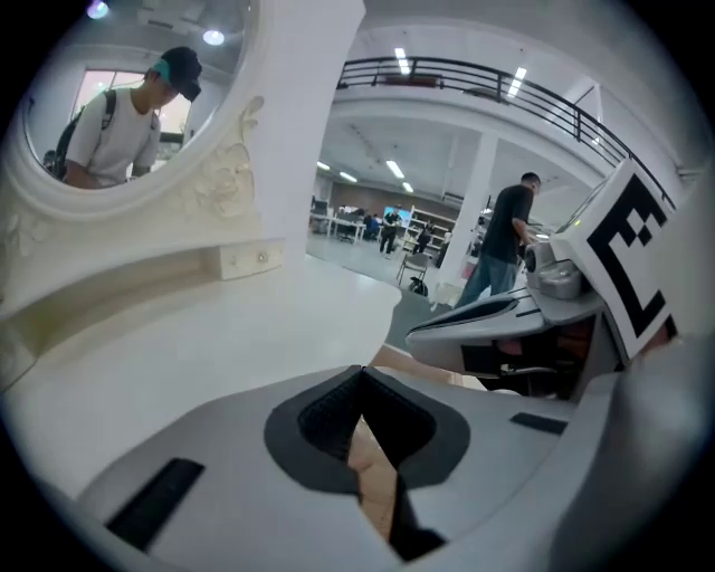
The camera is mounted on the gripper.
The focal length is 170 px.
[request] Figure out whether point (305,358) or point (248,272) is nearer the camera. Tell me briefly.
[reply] Point (305,358) is in front.
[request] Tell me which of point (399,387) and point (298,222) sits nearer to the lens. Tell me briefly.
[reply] The closer one is point (399,387).
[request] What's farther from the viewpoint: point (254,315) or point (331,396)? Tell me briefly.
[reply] Point (254,315) is more distant.
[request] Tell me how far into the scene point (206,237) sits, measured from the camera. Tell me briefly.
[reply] 22.9 cm.
